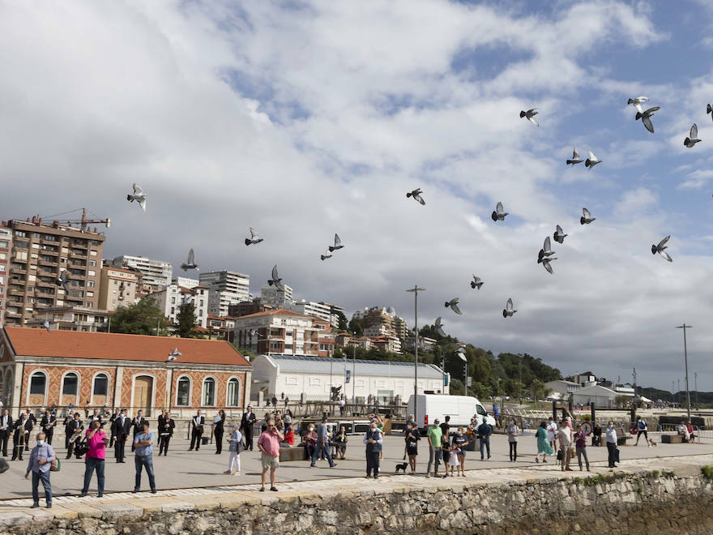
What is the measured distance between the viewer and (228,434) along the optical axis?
113 ft

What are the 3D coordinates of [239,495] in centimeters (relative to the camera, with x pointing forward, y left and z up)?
(1438, 256, -500)

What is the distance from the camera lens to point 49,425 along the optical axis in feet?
71.3

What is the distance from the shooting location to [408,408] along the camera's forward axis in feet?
139

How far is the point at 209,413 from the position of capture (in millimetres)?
47661

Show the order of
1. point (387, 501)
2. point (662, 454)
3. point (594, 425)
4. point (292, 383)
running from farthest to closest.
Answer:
1. point (292, 383)
2. point (594, 425)
3. point (662, 454)
4. point (387, 501)

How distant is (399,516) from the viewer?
15.8m

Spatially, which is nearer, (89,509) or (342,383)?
(89,509)

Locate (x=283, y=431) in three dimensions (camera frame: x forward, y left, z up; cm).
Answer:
(2266, 250, -568)

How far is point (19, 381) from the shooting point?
41.9 meters

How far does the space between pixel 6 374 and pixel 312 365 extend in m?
35.5

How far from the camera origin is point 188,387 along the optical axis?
48095mm

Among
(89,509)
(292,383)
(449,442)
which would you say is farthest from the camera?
(292,383)

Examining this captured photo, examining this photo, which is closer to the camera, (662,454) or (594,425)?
(662,454)

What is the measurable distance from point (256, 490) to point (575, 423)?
48350mm

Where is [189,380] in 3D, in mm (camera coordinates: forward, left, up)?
(48155, 12223, -8347)

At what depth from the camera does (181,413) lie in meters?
46.0

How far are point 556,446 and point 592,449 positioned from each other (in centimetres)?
166

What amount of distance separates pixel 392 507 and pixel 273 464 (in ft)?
10.0

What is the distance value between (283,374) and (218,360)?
853 inches

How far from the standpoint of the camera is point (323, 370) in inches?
2899

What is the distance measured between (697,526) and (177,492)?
57.4 feet

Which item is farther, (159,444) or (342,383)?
(342,383)
